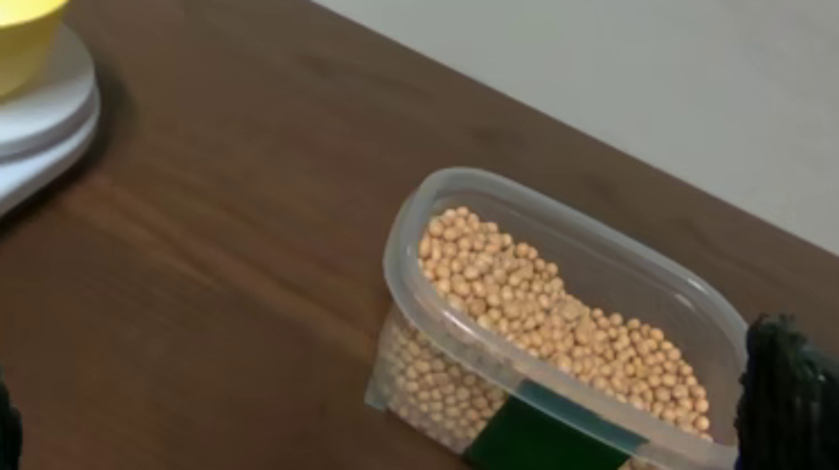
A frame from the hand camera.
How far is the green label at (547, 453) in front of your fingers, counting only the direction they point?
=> 0.124m.
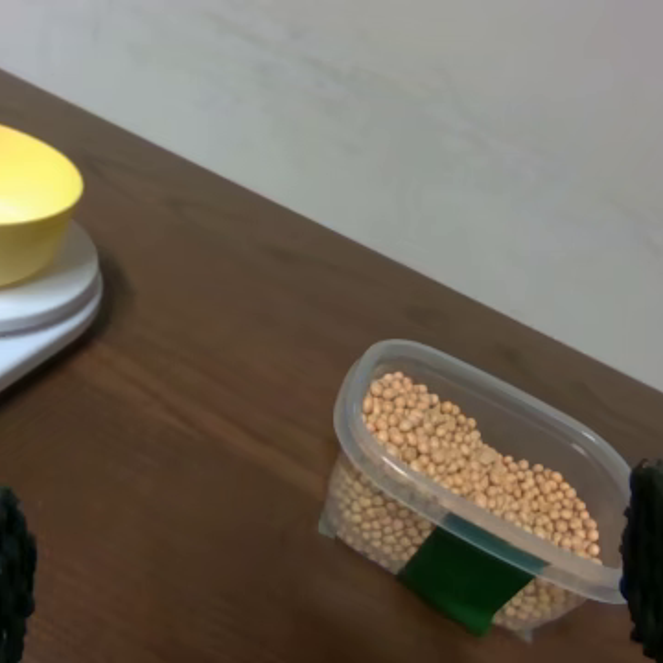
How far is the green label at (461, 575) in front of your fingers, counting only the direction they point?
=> 0.125m.
